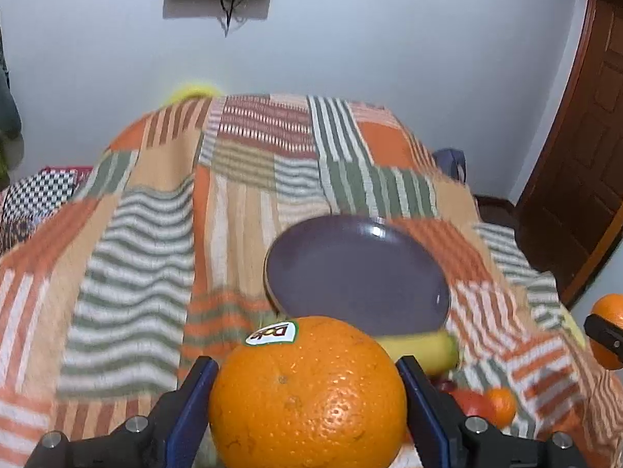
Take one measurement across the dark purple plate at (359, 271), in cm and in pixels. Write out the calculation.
True size: about 19.2 cm
Edges: (268, 252), (449, 295)
Size in the image = sqrt((449 - 268)^2 + (295 - 252)^2) = 186 px
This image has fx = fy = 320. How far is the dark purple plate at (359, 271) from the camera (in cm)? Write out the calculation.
Distance from the camera = focal length * true size / size in the image = 320 * 19.2 / 186 = 33.0 cm
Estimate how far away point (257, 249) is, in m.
0.341
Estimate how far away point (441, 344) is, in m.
0.222
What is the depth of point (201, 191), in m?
0.345
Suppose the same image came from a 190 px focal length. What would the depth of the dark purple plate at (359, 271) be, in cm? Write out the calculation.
Distance from the camera = focal length * true size / size in the image = 190 * 19.2 / 186 = 19.6 cm
